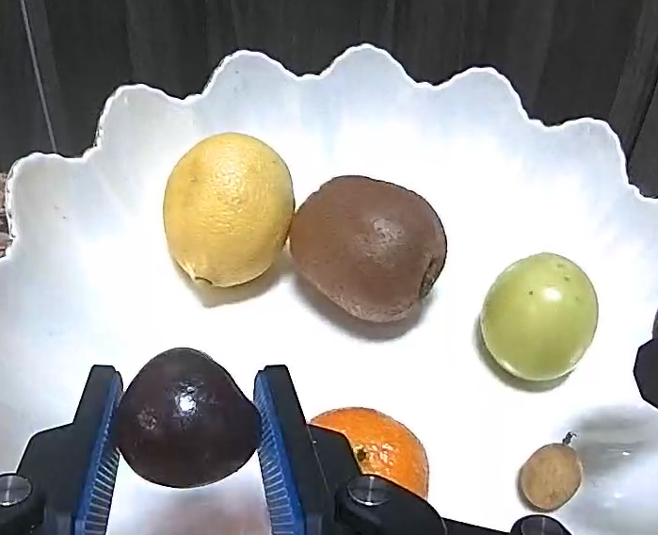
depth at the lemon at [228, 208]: 21.2 cm.
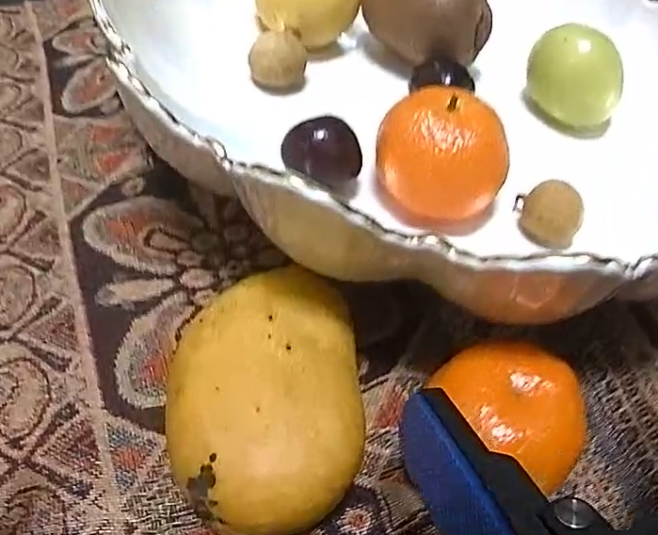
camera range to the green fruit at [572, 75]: 22.8 cm.
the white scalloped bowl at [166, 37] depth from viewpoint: 21.2 cm.
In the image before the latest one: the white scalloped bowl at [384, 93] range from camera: 27.8 cm.
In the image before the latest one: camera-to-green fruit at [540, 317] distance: 20.3 cm.
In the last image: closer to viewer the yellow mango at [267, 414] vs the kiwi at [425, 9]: The yellow mango.
